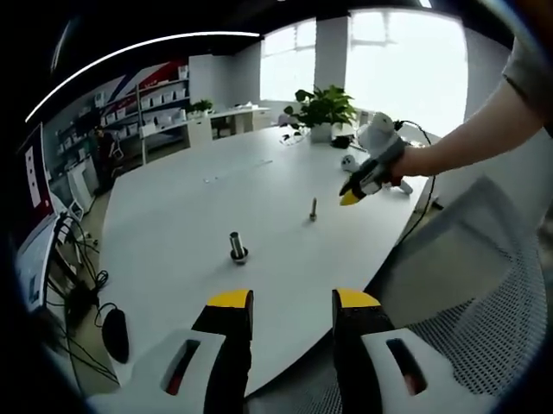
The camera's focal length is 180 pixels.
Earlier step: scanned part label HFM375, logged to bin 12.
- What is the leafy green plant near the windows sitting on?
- the white table
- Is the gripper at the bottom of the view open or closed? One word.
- open
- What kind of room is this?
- an office or lab
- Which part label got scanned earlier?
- HFM375
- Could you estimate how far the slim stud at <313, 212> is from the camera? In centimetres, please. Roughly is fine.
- 43 cm
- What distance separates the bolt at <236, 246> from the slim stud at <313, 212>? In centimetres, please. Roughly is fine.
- 20 cm
